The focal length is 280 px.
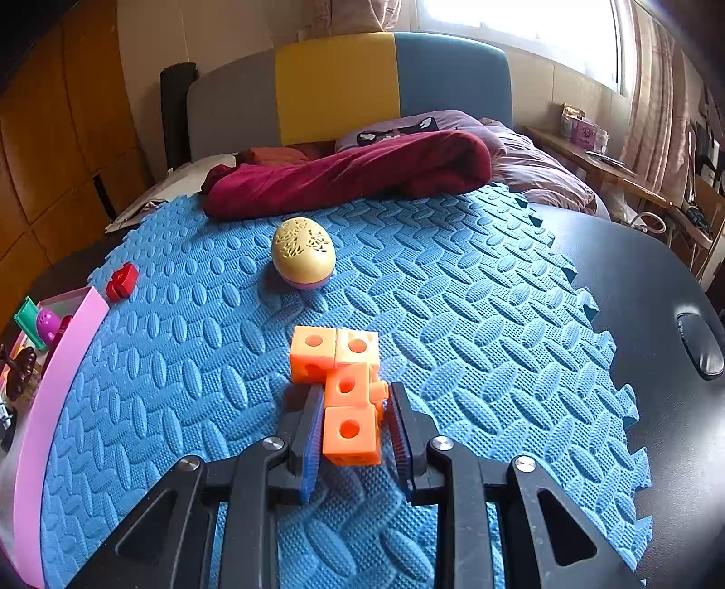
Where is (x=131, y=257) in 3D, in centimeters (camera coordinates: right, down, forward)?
(-28.5, -7.5, 26.2)

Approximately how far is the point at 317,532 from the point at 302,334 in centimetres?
9.0

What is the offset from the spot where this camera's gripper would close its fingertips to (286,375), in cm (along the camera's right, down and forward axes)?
(-3.8, -0.5, 1.3)

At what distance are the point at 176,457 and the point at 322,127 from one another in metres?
0.892

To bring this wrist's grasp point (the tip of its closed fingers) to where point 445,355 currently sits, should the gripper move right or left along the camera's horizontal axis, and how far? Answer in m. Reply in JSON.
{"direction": "right", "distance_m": 0.047}

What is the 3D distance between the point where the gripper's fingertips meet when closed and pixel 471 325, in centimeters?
8.0

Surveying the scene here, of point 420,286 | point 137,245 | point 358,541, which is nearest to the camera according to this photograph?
point 358,541

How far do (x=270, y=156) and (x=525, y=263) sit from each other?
1.708ft

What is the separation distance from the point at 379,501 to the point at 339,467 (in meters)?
0.023

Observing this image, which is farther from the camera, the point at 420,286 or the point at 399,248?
the point at 399,248

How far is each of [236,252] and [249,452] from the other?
197mm

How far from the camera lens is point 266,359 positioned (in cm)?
14.9

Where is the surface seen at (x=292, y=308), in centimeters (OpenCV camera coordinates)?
(-4.1, -0.5, 17.5)

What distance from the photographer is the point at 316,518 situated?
9.3 cm

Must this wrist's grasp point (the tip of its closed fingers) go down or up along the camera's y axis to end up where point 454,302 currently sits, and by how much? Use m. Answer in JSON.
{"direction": "up", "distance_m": 0.045}

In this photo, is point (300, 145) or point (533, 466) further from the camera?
point (300, 145)

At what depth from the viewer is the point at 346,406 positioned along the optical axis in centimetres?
10.6

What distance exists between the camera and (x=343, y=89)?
0.627 meters

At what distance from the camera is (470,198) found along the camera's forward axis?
10.92 inches

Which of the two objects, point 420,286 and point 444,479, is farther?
point 420,286

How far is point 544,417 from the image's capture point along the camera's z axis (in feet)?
0.366

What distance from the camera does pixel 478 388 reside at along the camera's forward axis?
0.129 meters

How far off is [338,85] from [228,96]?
0.384 m

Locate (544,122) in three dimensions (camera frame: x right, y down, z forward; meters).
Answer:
(0.840, -0.863, 0.789)

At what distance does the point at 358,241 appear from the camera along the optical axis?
0.727 feet

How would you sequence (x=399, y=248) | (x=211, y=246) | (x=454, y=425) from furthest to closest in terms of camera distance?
(x=211, y=246) > (x=399, y=248) > (x=454, y=425)

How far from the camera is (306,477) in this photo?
69 millimetres
